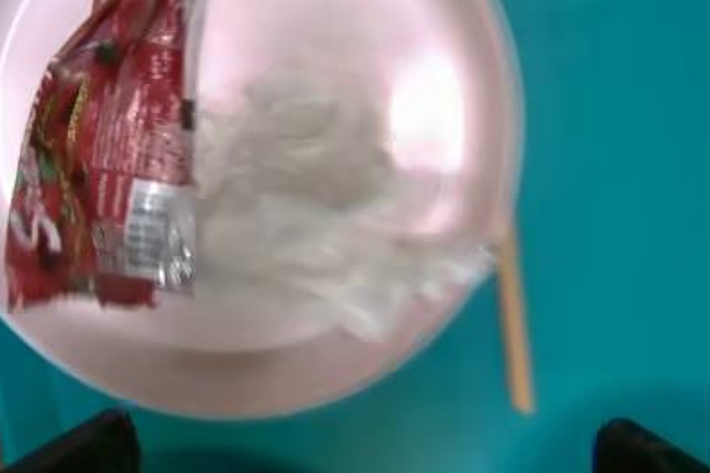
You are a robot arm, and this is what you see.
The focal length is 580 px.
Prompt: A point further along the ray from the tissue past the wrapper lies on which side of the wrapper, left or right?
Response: Left

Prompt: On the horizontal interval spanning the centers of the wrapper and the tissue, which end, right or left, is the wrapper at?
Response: Left

